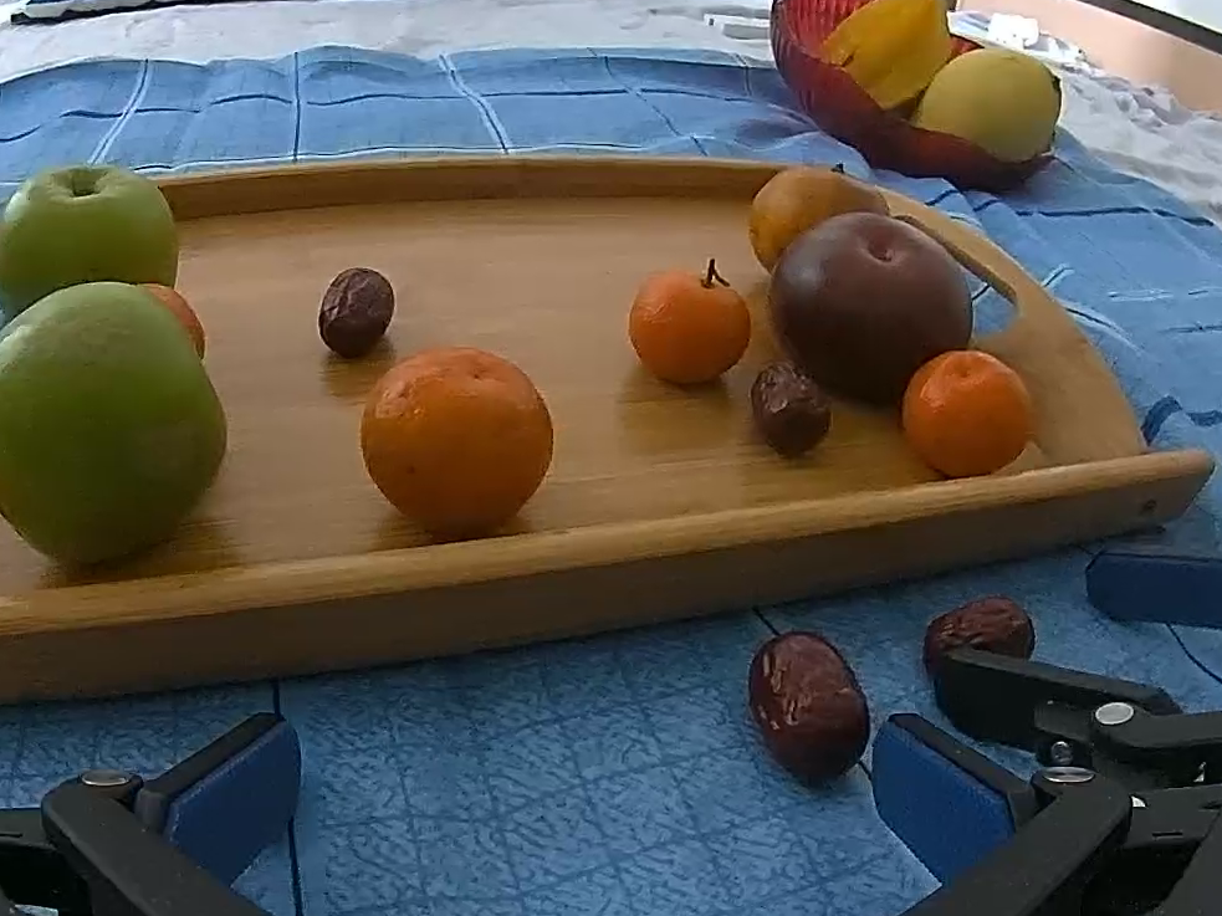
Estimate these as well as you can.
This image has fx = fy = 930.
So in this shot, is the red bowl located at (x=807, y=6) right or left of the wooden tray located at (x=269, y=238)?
right
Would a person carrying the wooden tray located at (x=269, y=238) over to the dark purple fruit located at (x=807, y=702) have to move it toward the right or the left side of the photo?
right
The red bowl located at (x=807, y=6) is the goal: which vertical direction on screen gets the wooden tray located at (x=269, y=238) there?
up
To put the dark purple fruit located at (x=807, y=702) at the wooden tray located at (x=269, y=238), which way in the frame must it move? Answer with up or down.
up
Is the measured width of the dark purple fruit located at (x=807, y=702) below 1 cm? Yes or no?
No.
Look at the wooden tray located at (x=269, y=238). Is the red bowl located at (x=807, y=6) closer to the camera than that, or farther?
farther
